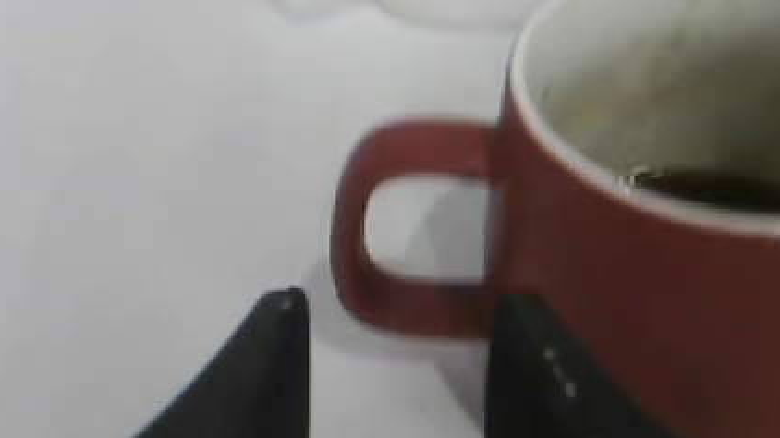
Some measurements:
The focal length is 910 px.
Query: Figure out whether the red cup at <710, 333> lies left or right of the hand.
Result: right
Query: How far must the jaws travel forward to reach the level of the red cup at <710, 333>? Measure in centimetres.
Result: 1.5
